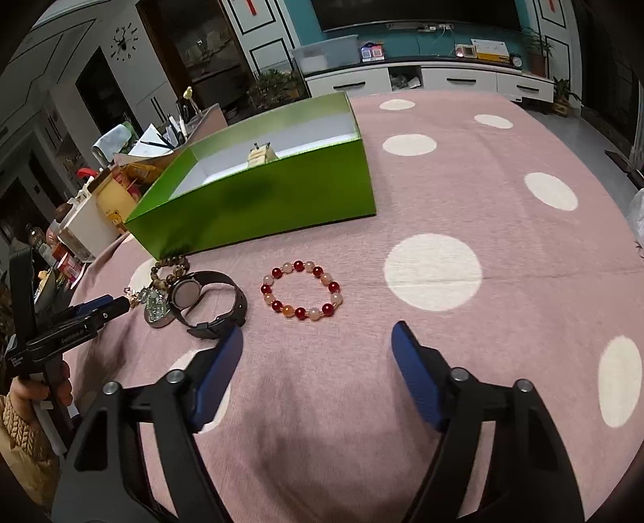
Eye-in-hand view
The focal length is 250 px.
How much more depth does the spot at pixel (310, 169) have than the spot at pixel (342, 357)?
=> 3.8 cm
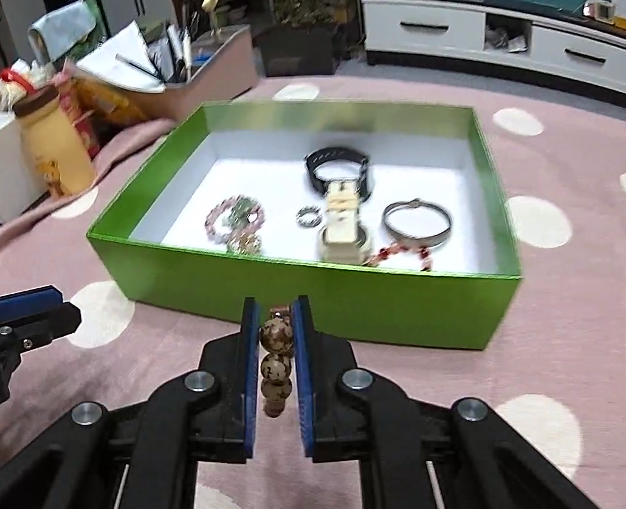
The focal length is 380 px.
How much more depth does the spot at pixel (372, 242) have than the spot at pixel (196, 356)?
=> 5.3 cm
